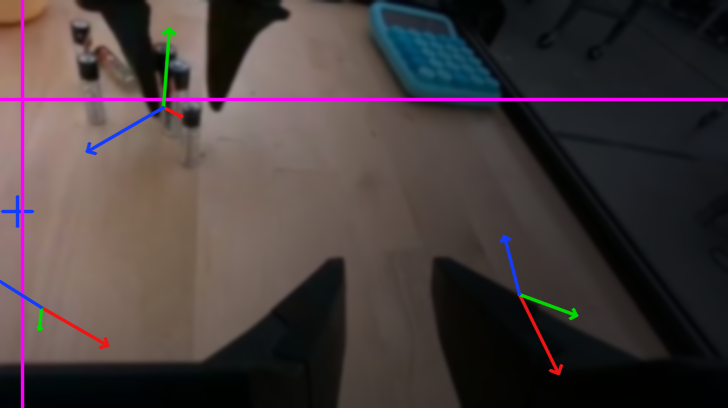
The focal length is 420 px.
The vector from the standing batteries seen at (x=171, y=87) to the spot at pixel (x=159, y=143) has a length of 38 mm.
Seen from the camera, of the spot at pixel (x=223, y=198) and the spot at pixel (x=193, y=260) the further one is the spot at pixel (x=223, y=198).
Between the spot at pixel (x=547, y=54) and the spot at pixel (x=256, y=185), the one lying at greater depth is the spot at pixel (x=547, y=54).
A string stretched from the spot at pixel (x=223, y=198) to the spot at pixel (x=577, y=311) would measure 239 mm.
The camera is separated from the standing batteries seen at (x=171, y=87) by 241 mm.
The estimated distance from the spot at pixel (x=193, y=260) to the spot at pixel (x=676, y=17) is 6937 mm.
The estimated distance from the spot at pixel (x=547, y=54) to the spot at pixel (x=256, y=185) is 3502 mm.
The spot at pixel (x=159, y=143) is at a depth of 258 mm.
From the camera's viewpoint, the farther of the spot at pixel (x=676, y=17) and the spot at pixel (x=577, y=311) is the spot at pixel (x=676, y=17).
